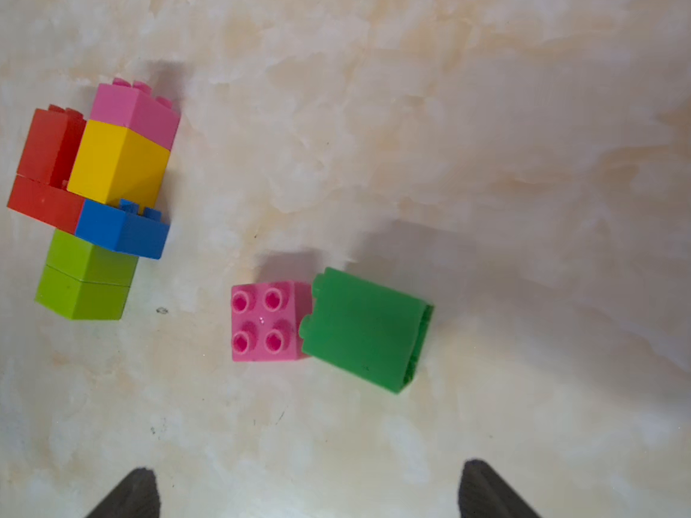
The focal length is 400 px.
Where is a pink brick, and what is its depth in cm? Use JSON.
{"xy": [267, 323], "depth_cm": 17.4}
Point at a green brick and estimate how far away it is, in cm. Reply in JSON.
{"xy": [364, 327], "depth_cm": 14.4}
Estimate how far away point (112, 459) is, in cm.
22.2
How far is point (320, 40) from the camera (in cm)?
20.3
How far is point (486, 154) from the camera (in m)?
0.17
